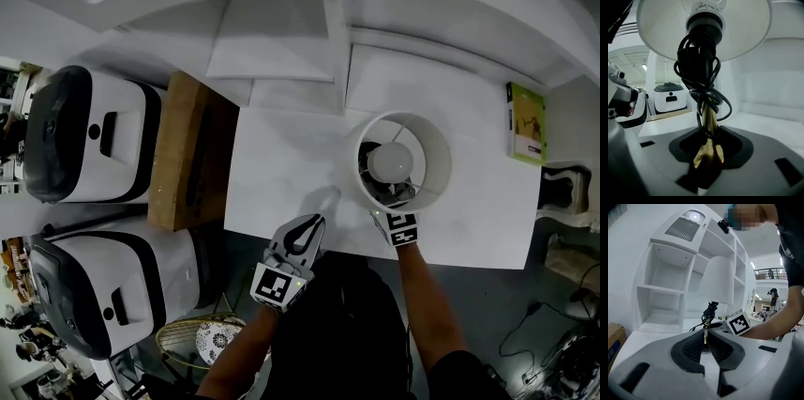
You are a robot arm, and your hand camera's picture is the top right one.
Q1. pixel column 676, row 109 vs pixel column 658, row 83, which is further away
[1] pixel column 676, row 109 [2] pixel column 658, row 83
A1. [2]

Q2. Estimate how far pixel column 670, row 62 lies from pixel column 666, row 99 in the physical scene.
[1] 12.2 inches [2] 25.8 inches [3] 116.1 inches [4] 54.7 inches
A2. [3]

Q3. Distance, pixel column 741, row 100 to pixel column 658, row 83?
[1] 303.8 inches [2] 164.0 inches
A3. [2]

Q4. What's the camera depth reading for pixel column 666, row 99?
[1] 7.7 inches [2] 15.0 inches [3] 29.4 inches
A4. [3]

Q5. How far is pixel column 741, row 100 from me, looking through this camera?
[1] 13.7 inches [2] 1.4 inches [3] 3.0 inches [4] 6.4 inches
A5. [1]

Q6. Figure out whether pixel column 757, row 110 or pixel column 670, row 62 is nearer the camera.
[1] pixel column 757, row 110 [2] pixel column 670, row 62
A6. [1]

